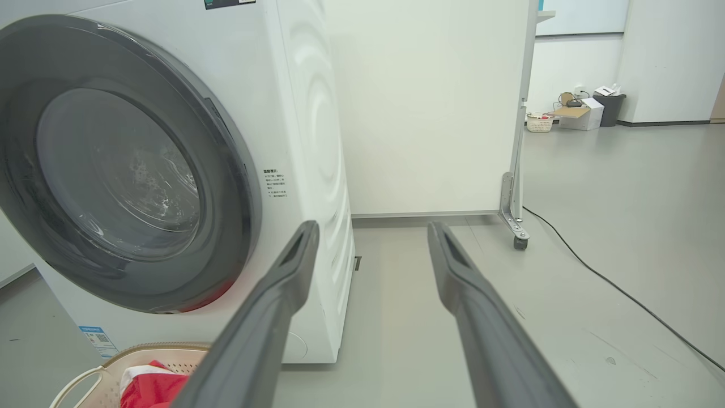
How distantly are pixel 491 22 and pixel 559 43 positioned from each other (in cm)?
253.0

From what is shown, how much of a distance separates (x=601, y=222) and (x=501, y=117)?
22.74 inches

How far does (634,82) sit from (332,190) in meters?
3.338

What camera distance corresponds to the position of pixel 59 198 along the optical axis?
40.7 cm

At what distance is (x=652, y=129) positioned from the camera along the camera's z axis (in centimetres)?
227.9

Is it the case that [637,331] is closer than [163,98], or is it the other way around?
[163,98]

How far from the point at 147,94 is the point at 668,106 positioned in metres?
3.624

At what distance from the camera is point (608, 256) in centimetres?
83.5

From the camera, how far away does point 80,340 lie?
2.396ft

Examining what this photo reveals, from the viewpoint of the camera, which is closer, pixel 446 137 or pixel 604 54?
pixel 446 137

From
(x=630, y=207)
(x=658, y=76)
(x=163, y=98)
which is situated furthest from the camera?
(x=658, y=76)

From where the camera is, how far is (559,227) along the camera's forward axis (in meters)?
1.018

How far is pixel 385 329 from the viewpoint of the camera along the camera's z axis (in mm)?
668

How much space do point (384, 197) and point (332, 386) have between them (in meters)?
0.662

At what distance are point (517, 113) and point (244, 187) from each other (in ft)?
2.928

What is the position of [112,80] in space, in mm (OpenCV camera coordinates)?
(-285, -141, 316)

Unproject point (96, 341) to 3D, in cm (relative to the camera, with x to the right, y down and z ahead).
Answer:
(-59.1, 31.5, 60.7)

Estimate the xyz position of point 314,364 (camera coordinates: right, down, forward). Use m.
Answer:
(-0.095, 0.348, 0.594)

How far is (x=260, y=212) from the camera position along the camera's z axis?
42.3 cm

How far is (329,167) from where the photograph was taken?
0.592 metres

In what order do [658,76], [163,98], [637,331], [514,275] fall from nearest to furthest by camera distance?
[163,98] < [637,331] < [514,275] < [658,76]

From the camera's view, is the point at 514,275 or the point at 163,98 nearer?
the point at 163,98

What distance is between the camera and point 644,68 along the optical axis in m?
2.324
